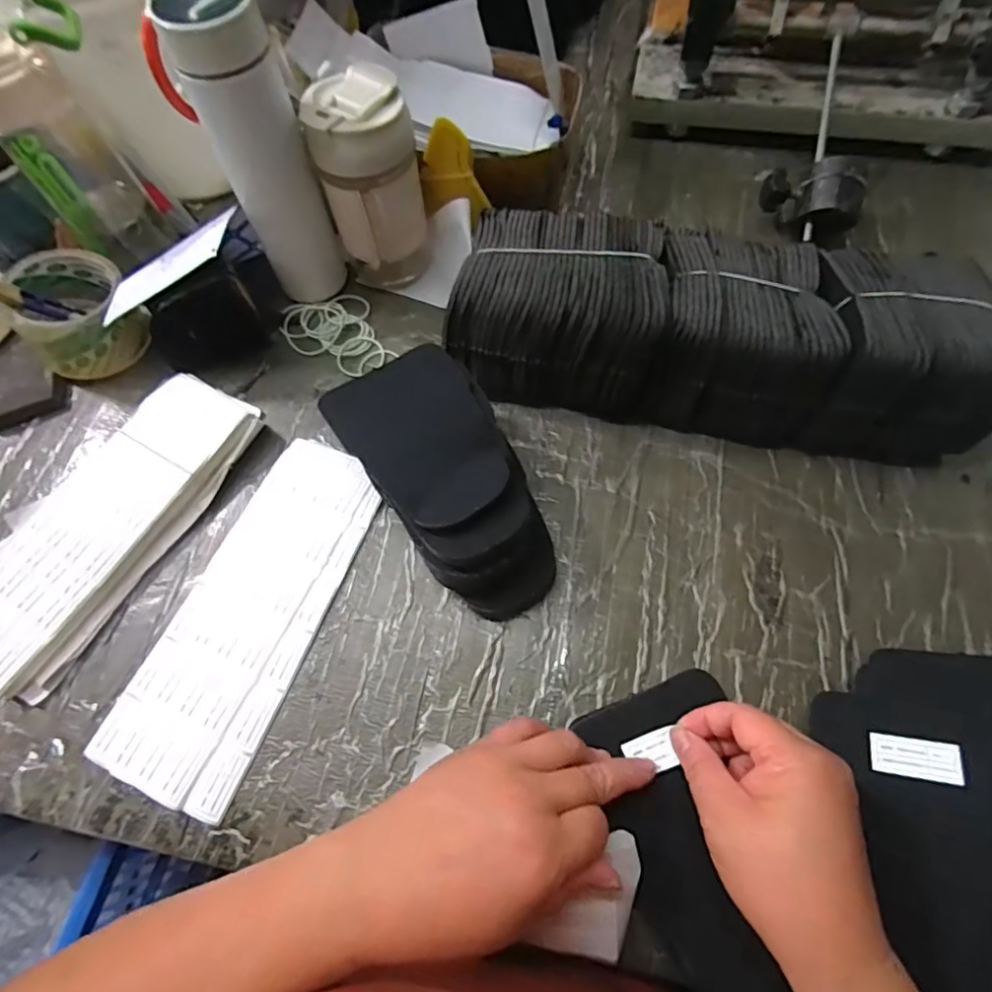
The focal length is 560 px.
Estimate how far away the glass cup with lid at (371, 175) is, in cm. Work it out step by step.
Opposite edges: (338, 72), (409, 283)
Physical span: about 18.9 cm
Apparent span = sqrt((409 - 338)^2 + (283 - 72)^2) = 223 px
Depth = focal length * physical span / apparent span = 560 * 18.9 / 223 = 47.5 cm
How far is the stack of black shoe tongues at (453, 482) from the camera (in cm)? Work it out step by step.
Opposite edges: (379, 368), (540, 602)
Physical span: about 20.7 cm
Apparent span = sqrt((540 - 379)^2 + (602 - 368)^2) = 284 px
Depth = focal length * physical span / apparent span = 560 * 20.7 / 284 = 40.8 cm
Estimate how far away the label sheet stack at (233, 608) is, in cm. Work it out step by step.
Opposite edges: (330, 447), (148, 798)
Physical span: about 29.1 cm
Apparent span = sqrt((330 - 148)^2 + (798 - 447)^2) = 395 px
Depth = focal length * physical span / apparent span = 560 * 29.1 / 395 = 41.3 cm
